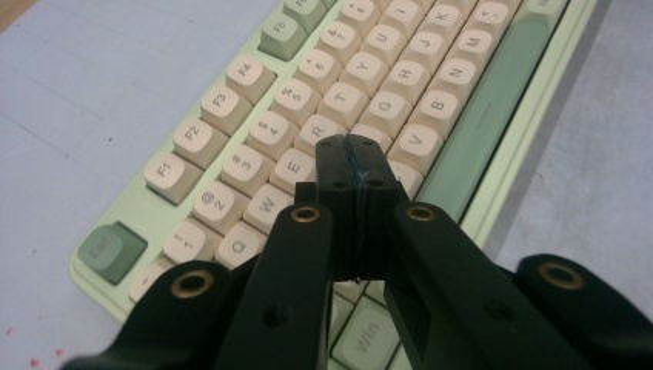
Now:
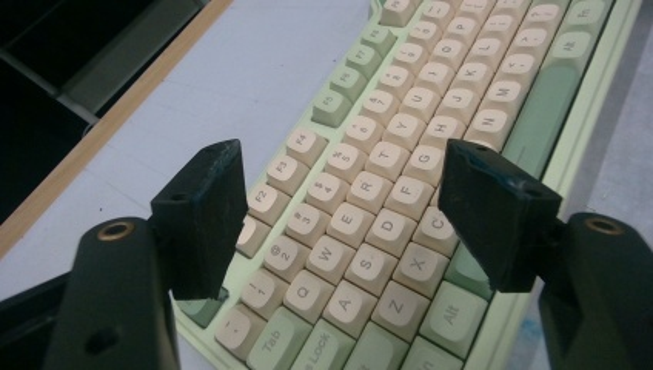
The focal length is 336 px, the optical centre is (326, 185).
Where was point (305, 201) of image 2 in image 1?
[246, 142]
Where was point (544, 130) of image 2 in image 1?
[510, 88]
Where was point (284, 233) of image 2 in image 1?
[218, 178]
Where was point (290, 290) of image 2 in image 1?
[223, 244]
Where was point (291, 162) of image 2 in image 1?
[232, 96]
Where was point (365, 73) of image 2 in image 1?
[324, 1]
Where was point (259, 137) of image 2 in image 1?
[193, 66]
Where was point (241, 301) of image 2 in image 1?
[163, 255]
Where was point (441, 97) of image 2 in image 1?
[407, 40]
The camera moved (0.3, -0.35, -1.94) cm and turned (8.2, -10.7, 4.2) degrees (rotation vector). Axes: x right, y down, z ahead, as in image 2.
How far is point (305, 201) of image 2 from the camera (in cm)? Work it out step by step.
Match in image 1: (246, 142)
Lens distortion: small
With the camera's turn undone = (246, 142) rotated by (-8.2, 10.7, -4.2) degrees = (309, 194)
Disparity in y = 194 - 201 = -7 px, too small to triangulate
Estimated depth: about 16.9 cm
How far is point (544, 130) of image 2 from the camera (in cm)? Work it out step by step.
Match in image 1: (510, 88)
Lens distortion: small
With the camera's turn undone = (510, 88) rotated by (-8.2, 10.7, -4.2) degrees = (586, 113)
Disparity in x = 586 - 544 = 42 px
Pixels from centre = 586 - 326 = 260 px
Depth = (focal length * move right - pixels from centre * move ahead) / disparity = (336 * 0.3 - 260 * (-1.94)) / 42 = (100.8 - (-504.4)) / 42 = 605.2 / 42 = 14.4 cm
